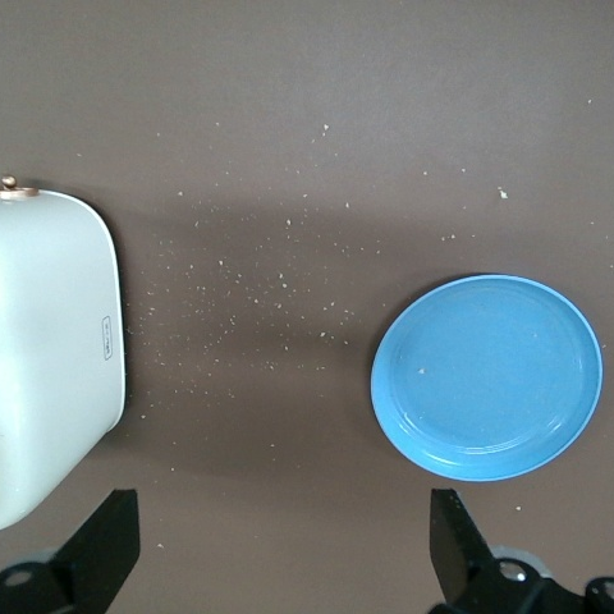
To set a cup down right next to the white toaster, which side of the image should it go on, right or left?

Left.

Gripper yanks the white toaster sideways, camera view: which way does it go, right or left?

Right.

